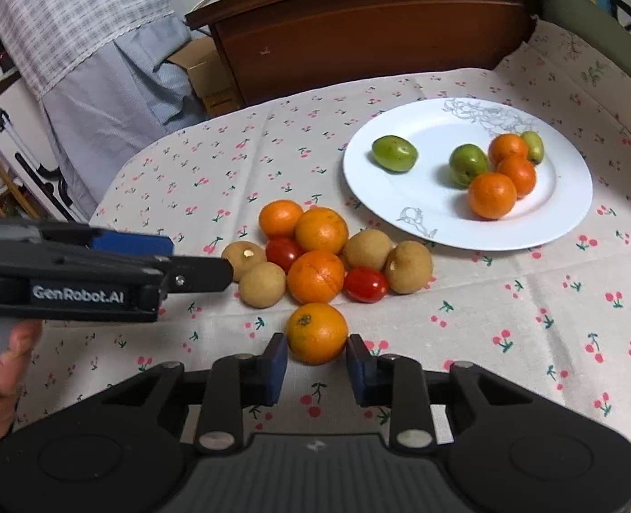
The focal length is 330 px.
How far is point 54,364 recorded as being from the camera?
8.44 inches

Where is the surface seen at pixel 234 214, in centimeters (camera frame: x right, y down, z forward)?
(-6.9, -3.6, 27.6)

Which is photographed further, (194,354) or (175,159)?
(175,159)

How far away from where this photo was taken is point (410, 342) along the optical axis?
0.17m

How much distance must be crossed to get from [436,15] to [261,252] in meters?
0.37

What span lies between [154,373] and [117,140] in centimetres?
67.3

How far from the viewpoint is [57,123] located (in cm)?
51.8

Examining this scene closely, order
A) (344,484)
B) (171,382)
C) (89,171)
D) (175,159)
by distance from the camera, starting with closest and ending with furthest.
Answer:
(344,484)
(171,382)
(175,159)
(89,171)

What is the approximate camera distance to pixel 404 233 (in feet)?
0.71

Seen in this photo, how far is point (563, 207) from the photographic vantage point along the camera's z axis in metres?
0.18

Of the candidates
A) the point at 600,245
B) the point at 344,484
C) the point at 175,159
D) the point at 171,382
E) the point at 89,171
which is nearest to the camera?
the point at 344,484

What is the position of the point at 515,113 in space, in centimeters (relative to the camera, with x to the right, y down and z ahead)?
(19.3, -13.9, 26.3)

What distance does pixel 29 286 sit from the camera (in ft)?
0.27

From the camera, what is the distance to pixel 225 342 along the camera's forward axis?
19.3 cm

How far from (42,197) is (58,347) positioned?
0.68m

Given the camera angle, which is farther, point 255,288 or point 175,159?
point 175,159

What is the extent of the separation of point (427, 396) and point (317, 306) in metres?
0.08

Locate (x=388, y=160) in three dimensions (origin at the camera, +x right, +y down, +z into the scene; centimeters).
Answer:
(5.5, -7.3, 24.3)

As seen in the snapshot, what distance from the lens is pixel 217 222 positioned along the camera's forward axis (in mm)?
275

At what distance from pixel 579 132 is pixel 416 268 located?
0.25 m

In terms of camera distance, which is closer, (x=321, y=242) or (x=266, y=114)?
(x=321, y=242)

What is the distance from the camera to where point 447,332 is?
162 millimetres

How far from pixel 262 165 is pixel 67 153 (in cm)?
56.2
